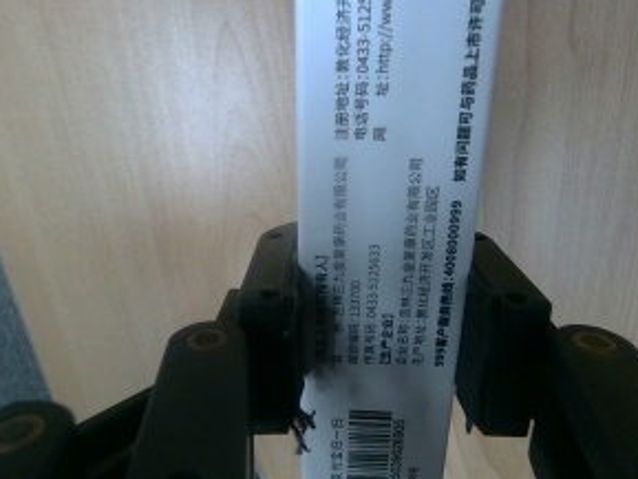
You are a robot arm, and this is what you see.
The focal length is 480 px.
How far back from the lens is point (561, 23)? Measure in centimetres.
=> 16.8 centimetres
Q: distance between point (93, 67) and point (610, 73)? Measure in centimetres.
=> 19.5 centimetres
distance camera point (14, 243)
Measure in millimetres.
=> 223 millimetres
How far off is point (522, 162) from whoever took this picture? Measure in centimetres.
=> 18.8 centimetres
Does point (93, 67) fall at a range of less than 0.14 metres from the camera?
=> Nope
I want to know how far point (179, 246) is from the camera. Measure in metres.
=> 0.216 metres
